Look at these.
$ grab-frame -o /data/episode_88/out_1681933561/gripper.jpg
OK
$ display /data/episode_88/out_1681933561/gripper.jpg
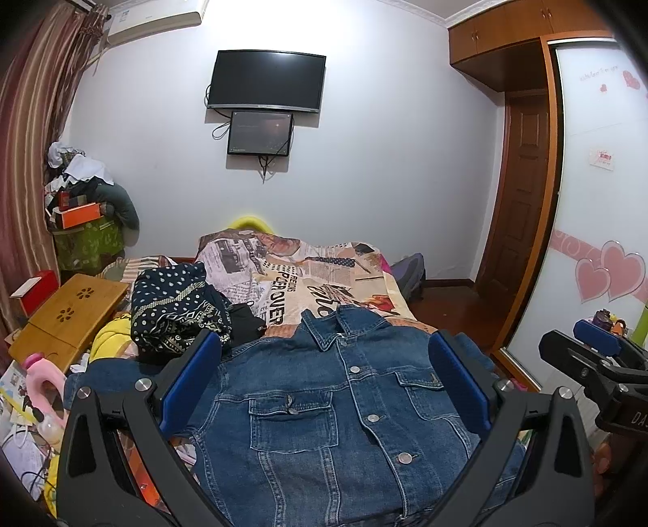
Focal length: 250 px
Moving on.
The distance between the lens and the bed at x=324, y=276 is 89.8 centimetres.
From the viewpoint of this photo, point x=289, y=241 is 102.2 centimetres away.
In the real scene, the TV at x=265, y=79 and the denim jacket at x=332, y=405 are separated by 163.7 centimetres, point to point.
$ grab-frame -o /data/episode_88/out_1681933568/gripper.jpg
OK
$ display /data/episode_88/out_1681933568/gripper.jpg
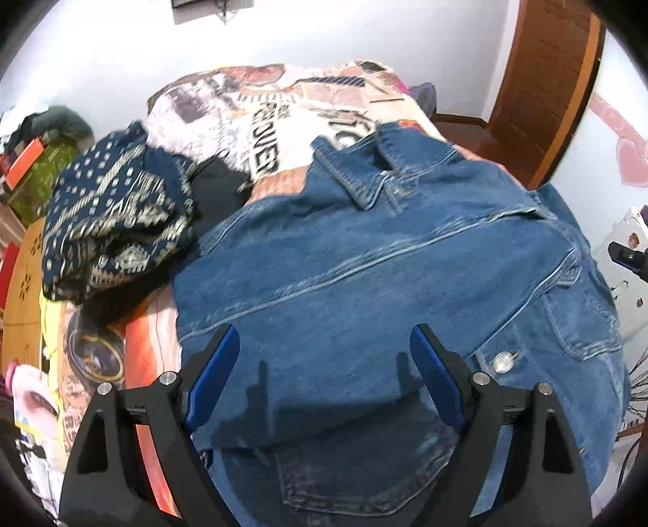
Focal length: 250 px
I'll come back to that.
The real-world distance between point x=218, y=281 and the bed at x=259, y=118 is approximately 32.1 centimetres.
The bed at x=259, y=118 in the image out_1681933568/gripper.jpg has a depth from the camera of 38.2 centimetres.
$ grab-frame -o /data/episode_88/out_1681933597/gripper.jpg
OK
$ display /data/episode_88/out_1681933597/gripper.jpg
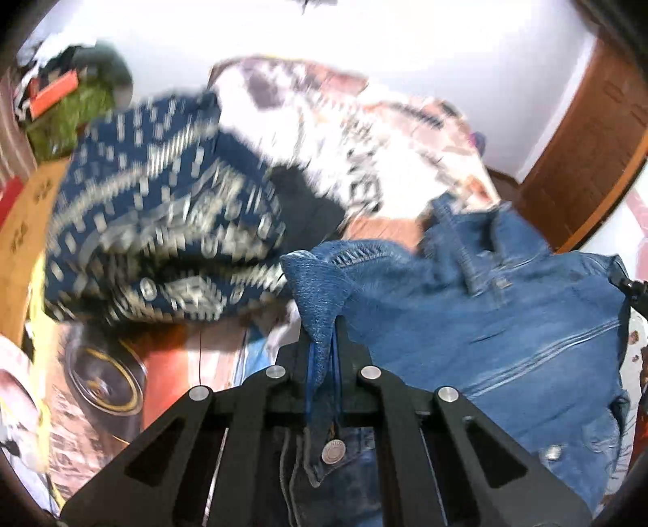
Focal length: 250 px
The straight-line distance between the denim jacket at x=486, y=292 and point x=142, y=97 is 164.6 centimetres.
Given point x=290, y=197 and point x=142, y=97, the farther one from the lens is point x=142, y=97.
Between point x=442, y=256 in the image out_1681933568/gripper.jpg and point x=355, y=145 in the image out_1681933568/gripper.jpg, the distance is 18.3 centimetres.
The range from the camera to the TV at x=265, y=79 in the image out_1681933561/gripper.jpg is 119.9 centimetres.
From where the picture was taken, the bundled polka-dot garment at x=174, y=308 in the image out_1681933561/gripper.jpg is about 41.8 centimetres away.
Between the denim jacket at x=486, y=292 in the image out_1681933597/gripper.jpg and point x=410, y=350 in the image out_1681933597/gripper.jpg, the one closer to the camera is point x=410, y=350 in the image out_1681933597/gripper.jpg.
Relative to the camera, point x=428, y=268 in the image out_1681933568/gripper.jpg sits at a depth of 18.0 centimetres.
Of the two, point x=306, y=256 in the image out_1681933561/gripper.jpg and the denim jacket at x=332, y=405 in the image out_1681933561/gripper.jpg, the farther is point x=306, y=256 in the image out_1681933561/gripper.jpg.
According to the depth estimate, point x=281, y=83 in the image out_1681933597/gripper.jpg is 40.5 centimetres from the camera.
